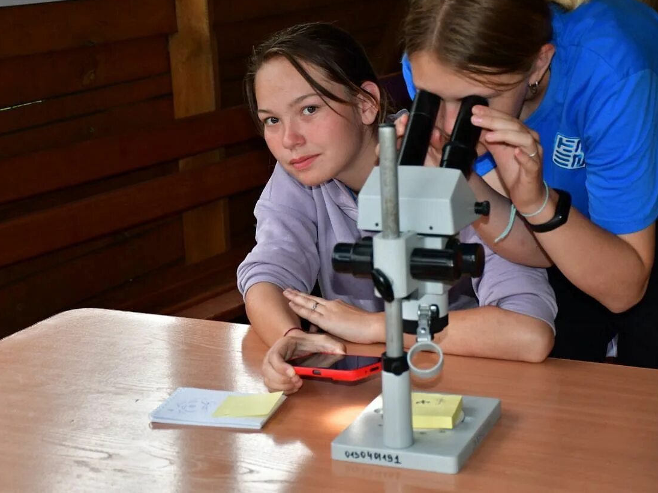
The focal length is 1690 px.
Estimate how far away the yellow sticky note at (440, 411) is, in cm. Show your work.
Opposite edges: (411, 413), (463, 413)
Actual size ~ 5.6 cm
Size in the image = 463 - 411 = 52 px
Depth = focal length * actual size / size in the image = 1690 * 5.6 / 52 = 182.0 cm
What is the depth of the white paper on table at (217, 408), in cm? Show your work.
Opposite edges: (158, 405), (274, 411)
Actual size ~ 13.2 cm
Size in the image = sqrt((274 - 158)**2 + (411 - 405)**2) = 116 px
Depth = focal length * actual size / size in the image = 1690 * 13.2 / 116 = 192.3 cm
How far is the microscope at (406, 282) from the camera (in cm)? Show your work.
Opposite edges: (421, 92), (416, 470)
Actual size ~ 38.3 cm
Size in the image = sqrt((421 - 416)**2 + (470 - 92)**2) = 378 px
Depth = focal length * actual size / size in the image = 1690 * 38.3 / 378 = 171.2 cm
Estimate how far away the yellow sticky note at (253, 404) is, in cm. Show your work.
Opposite edges: (217, 407), (280, 403)
Actual size ~ 7.1 cm
Size in the image = sqrt((280 - 217)**2 + (407 - 403)**2) = 63 px
Depth = focal length * actual size / size in the image = 1690 * 7.1 / 63 = 190.5 cm
